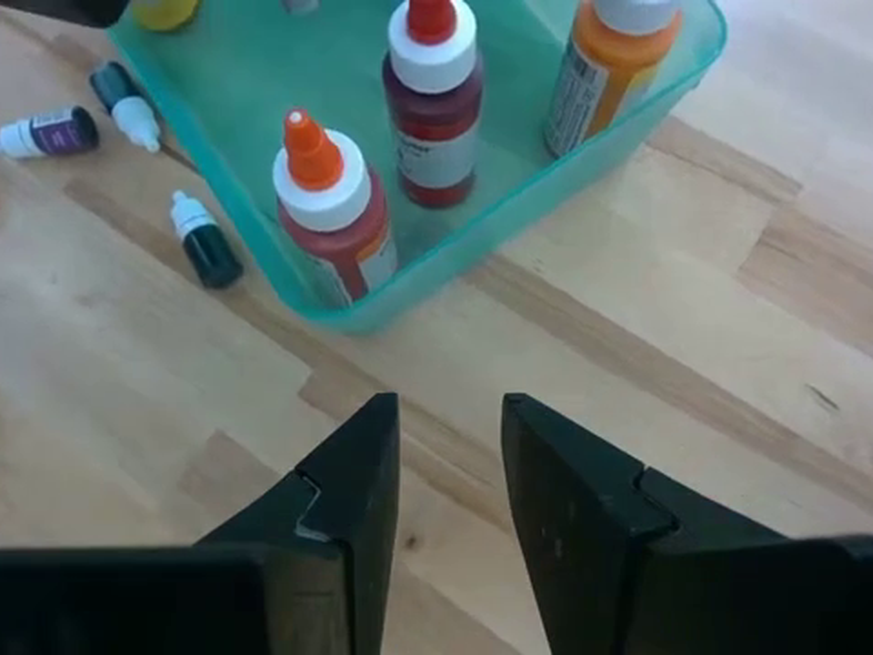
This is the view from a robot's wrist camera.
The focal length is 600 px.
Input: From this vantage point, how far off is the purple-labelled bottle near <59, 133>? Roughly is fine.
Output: Approximately 27 cm.
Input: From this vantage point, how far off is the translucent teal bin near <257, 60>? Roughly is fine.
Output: Approximately 29 cm.
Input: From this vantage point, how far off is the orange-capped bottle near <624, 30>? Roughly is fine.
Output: Approximately 19 cm.
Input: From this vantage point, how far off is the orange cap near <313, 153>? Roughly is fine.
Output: Approximately 16 cm.
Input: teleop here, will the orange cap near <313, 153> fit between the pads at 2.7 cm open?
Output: Yes.
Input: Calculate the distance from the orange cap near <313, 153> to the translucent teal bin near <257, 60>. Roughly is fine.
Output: The distance is about 17 cm.
